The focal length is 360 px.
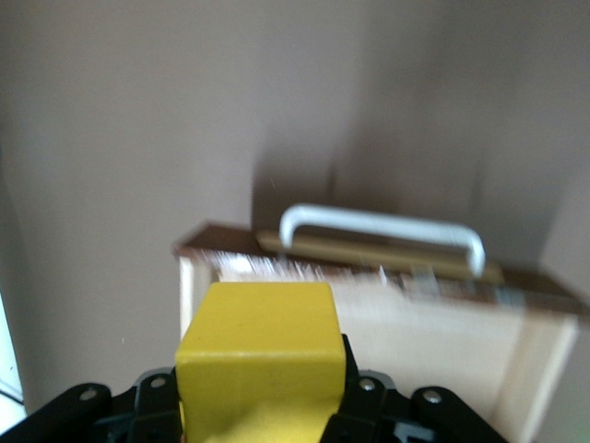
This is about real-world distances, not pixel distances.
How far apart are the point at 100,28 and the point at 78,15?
0.088 feet

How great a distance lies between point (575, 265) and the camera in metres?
0.423

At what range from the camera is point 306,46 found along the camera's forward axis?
38.3 centimetres

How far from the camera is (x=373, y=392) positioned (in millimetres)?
110

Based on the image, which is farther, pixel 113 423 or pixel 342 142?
pixel 342 142

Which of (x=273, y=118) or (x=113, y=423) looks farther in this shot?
(x=273, y=118)

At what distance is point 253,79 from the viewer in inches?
15.84

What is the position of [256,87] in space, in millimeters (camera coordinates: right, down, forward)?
(-46, -154, 405)

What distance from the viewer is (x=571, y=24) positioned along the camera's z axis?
0.345 meters

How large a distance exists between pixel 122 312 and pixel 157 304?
6.4 centimetres

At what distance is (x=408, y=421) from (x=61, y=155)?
0.520 metres

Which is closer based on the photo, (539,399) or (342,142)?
(539,399)

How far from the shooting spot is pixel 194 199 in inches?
18.20

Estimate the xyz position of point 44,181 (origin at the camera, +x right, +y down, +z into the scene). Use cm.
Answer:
(-34.5, -5.7, 48.3)

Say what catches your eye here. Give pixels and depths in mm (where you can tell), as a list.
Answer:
- block (258, 345): 109 mm
- handle (383, 232)

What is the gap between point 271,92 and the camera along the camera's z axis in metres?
0.405

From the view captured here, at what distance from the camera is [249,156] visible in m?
0.433

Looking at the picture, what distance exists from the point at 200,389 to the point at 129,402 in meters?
0.025
